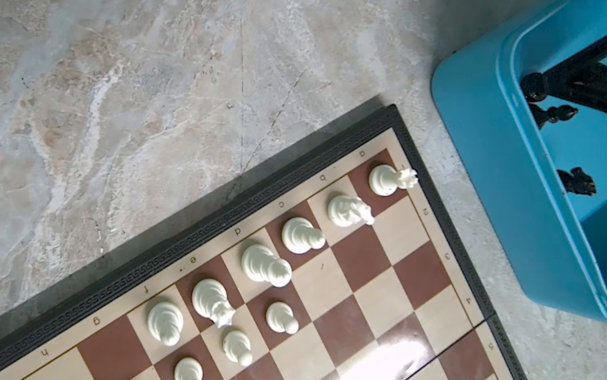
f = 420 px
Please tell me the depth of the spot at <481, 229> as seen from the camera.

~0.338 meters

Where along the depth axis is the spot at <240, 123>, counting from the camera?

~0.267 meters

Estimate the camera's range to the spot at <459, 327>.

~0.309 meters

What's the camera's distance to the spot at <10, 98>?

~0.212 meters

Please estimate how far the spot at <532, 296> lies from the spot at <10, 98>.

~0.366 meters

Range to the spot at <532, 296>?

~0.344 meters

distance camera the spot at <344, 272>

~0.278 meters

